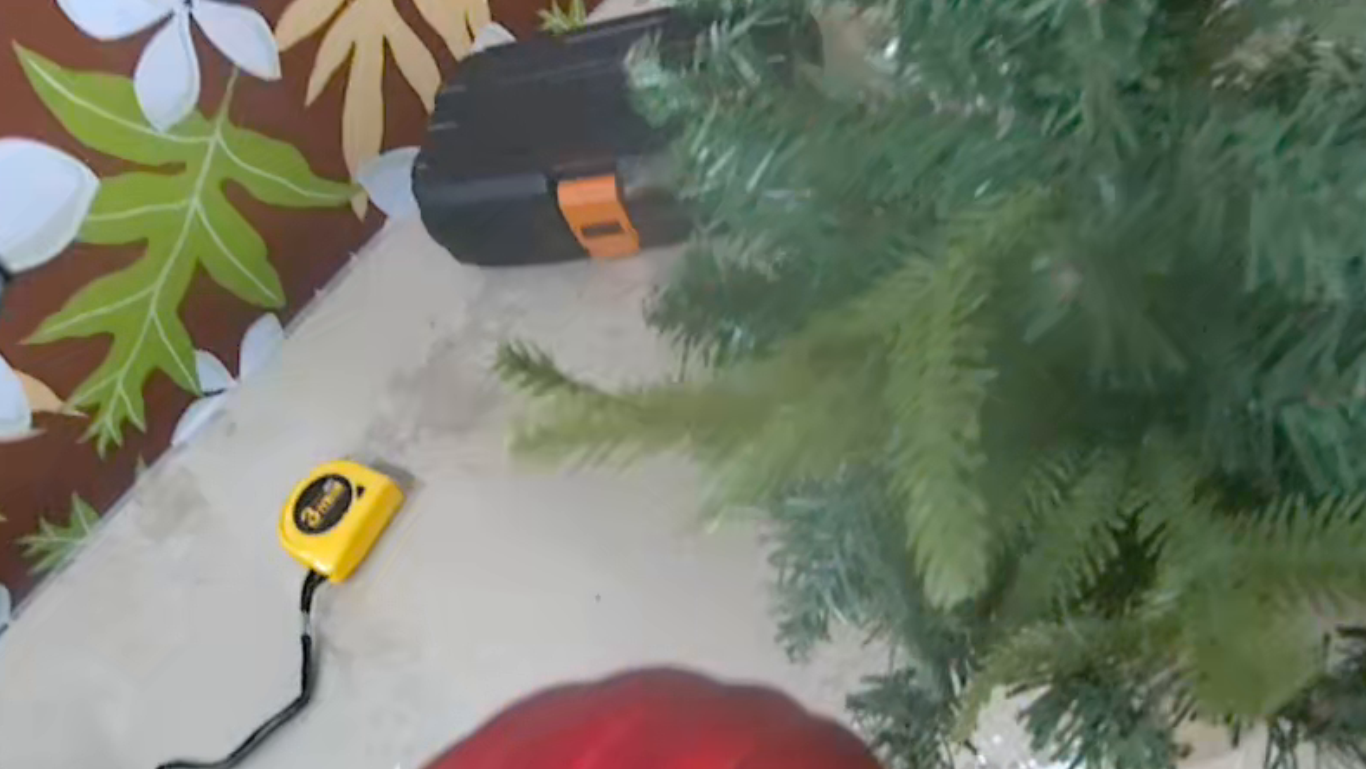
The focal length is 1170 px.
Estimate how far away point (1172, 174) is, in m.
0.23
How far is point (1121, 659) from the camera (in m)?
0.25
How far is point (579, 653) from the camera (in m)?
0.55
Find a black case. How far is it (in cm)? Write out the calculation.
Location: (544, 156)
Endpoints: (535, 39), (557, 259)
Apparent span = √((557 - 535)² + (259 - 39)²) = 221 px
Actual span ≈ 13.9 cm
Depth = focal length × actual span / apparent span = 1170 × 13.9 / 221 = 73.6 cm
